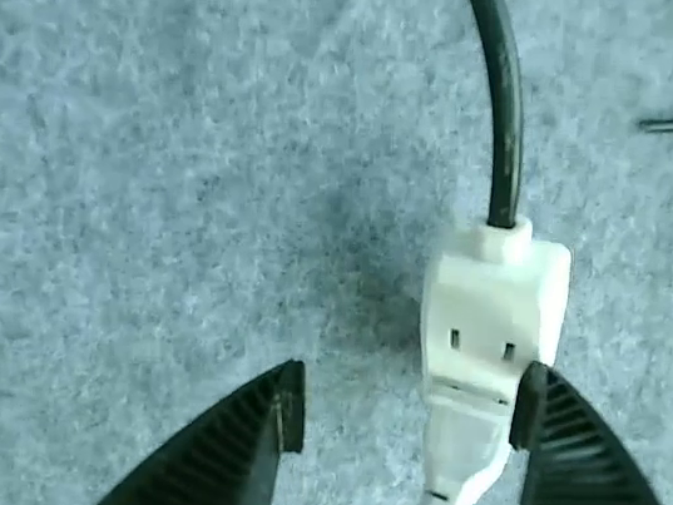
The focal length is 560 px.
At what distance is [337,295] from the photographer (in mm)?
148

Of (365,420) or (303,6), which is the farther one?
(365,420)

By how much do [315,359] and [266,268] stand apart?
2.8cm

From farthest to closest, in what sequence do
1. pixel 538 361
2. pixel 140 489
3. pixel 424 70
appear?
1. pixel 424 70
2. pixel 538 361
3. pixel 140 489

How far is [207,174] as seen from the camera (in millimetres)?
137

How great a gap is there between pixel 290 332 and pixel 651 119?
111 millimetres

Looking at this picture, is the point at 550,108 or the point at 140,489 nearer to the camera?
the point at 140,489

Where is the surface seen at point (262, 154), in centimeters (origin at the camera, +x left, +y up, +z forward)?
(1.8, 2.4, 13.8)

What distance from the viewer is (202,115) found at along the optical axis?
0.13m

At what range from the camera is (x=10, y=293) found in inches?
5.36

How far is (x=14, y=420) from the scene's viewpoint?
143 mm

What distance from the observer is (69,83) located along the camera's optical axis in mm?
129

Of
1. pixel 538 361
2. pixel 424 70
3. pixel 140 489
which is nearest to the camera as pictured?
pixel 140 489

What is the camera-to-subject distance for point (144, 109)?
132 millimetres

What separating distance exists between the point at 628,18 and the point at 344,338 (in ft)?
0.36

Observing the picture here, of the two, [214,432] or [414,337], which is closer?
[214,432]

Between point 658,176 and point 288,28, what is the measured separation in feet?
0.35

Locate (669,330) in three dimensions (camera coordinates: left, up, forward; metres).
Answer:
(-0.098, -0.023, 0.164)

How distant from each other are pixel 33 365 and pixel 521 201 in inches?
5.15

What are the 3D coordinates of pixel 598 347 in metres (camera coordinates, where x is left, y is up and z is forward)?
(-0.076, -0.028, 0.162)

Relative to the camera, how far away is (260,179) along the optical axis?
13.9cm

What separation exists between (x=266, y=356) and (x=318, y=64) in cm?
7.5

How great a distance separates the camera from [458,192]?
14.7 centimetres
